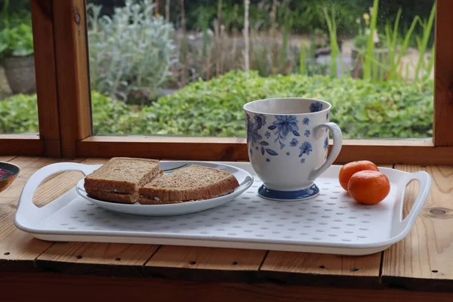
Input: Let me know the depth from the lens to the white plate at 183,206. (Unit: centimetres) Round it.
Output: Somewhere near 109 cm.
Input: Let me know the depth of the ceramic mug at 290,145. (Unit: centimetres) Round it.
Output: Somewhere near 115 cm.
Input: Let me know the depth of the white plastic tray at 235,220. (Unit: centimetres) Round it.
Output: Somewhere near 111 cm.
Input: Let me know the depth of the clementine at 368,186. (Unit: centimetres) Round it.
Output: Somewhere near 115 cm.
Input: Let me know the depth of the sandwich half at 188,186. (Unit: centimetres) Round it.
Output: Somewhere near 112 cm.
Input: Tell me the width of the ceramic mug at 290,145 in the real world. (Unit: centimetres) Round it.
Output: I'd put it at 12 cm.
